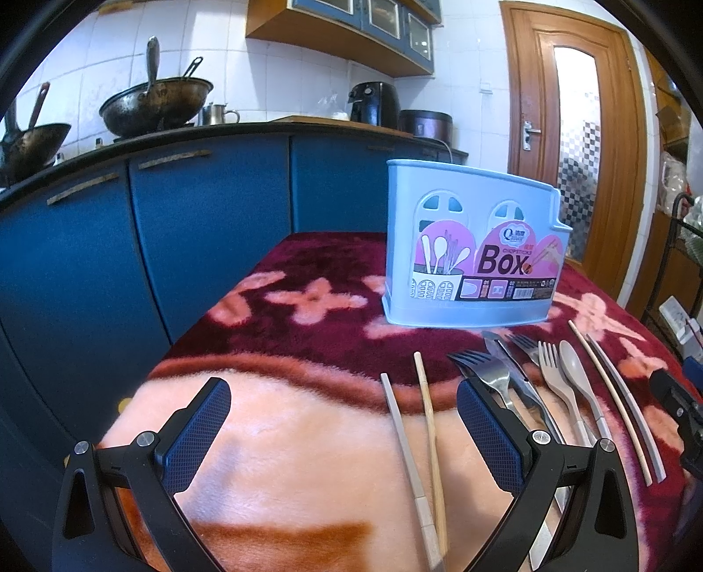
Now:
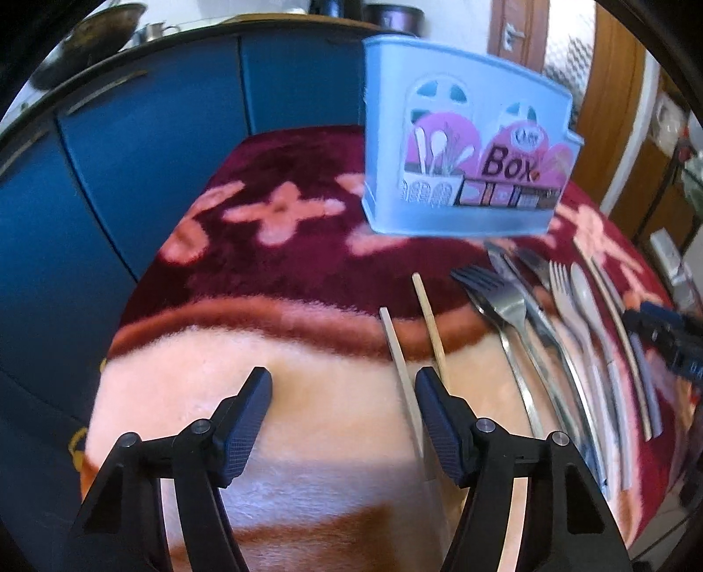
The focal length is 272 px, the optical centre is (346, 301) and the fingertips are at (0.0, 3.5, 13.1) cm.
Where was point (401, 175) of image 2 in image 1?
[411, 275]
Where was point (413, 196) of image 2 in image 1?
[421, 292]
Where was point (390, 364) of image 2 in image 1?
[387, 415]
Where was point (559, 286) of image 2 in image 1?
[548, 360]
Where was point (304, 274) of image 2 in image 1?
[327, 348]
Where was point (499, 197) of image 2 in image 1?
[496, 291]
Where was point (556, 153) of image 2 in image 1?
[546, 245]
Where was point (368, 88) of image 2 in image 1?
[389, 201]
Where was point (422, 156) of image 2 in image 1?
[427, 259]
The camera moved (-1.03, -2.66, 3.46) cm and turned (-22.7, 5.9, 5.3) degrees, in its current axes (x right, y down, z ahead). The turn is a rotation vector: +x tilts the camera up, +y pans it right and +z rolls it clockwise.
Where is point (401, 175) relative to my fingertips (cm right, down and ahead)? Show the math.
Same point in image 1: (411, 275)
Lens distortion: too large to triangulate
Depth: about 15.9 cm
Right of the camera: about 3.5 cm
Down from the camera: about -8.1 cm
Offset = (right, down, depth) - fingertips = (3.5, -8.1, 15.9) - (0.0, 3.5, 13.1) = (3.5, -11.6, 2.8) cm
Between the fingers? no
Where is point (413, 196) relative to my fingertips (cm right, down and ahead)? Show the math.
Same point in image 1: (421, 292)
Lens distortion: too large to triangulate
Depth: about 17.0 cm
Right of the camera: about 4.6 cm
Down from the camera: about -7.1 cm
Offset = (right, down, depth) - fingertips = (4.6, -7.1, 17.0) - (0.0, 3.5, 13.1) = (4.6, -10.6, 3.9) cm
Between the fingers? no
